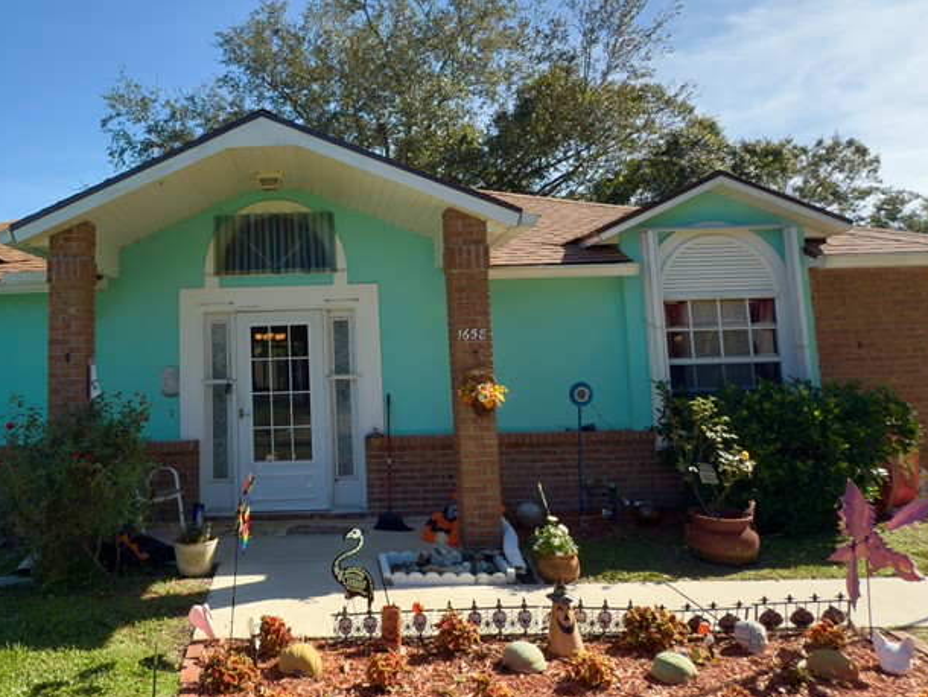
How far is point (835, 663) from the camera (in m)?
4.582
